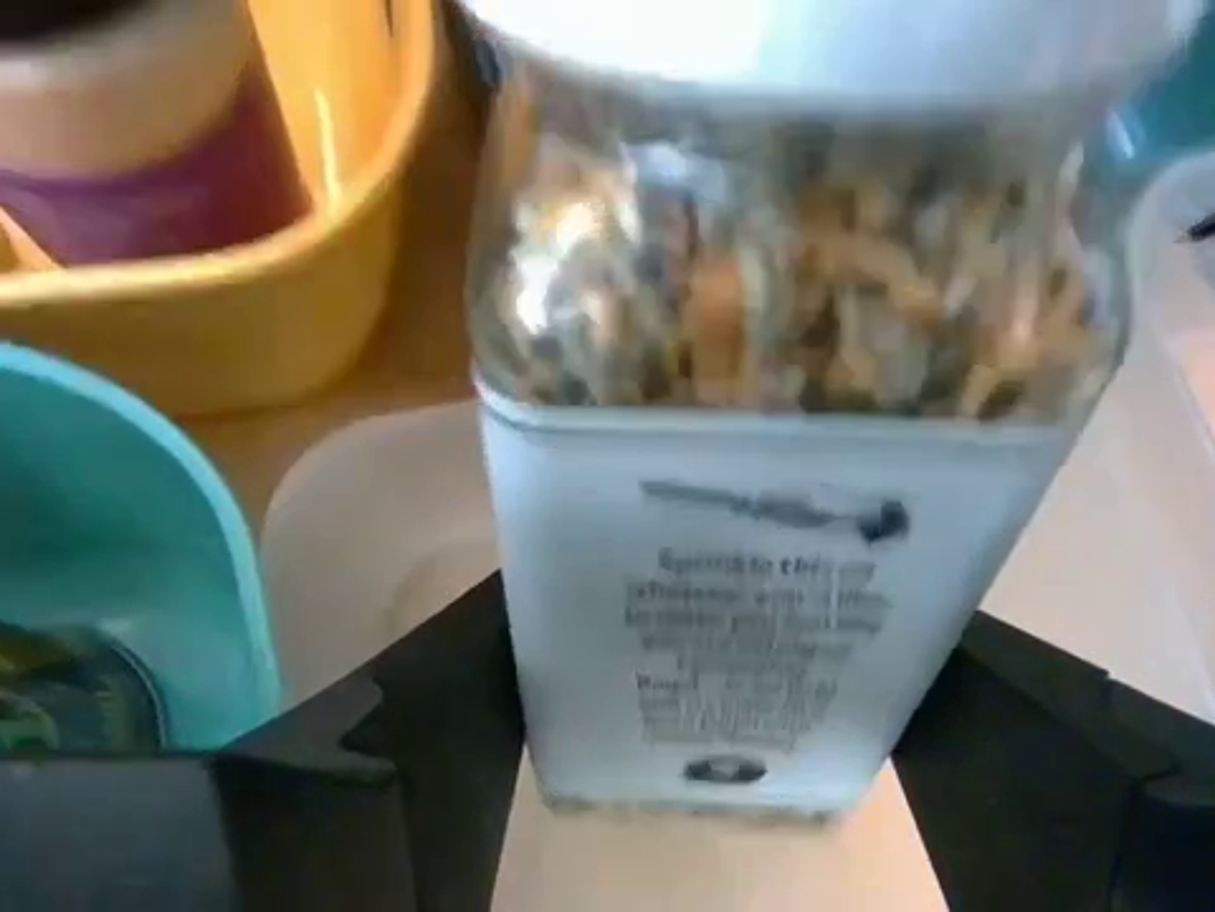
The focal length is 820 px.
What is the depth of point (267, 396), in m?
0.150
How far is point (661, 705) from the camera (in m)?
0.080
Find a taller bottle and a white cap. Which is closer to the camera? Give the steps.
Taller bottle: at (94, 100), depth: about 9.2 cm
White cap: at (882, 54), depth: about 4.0 cm
Compare the depths: 4.0 < 9.2
Answer: white cap
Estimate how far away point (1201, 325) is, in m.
0.216
